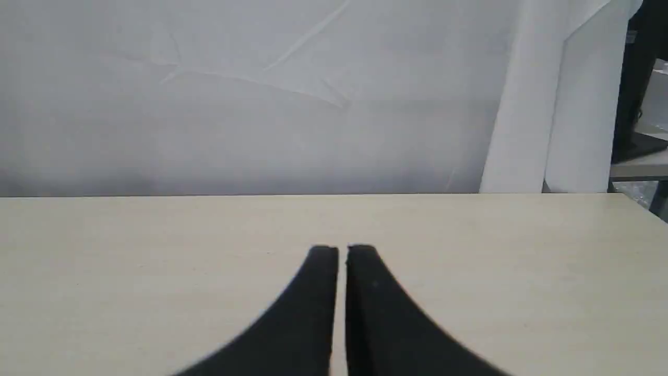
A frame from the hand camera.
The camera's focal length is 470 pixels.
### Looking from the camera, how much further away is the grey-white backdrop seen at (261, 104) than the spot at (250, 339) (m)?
That's about 0.602 metres.

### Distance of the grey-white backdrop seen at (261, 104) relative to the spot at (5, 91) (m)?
Roughly 0.354 metres in a straight line.

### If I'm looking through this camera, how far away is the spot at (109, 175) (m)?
Around 0.705 metres.

